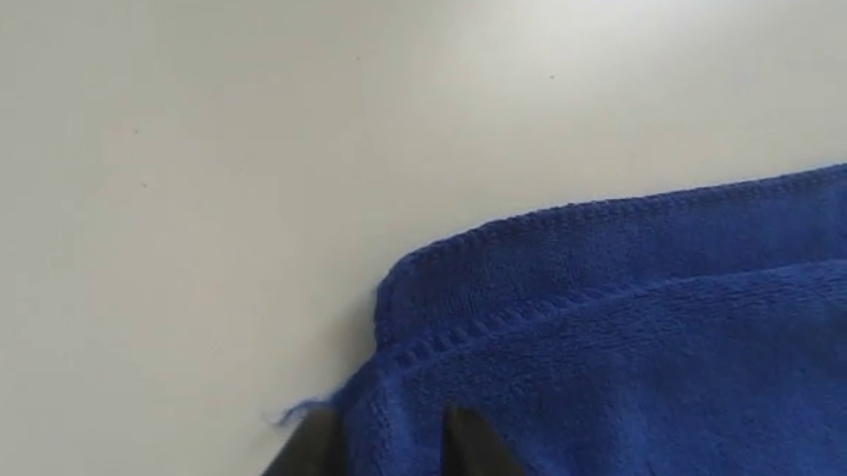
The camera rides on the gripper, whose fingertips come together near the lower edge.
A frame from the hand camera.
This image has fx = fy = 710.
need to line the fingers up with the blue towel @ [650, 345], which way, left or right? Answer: Right
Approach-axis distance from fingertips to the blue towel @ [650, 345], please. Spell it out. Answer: Six centimetres
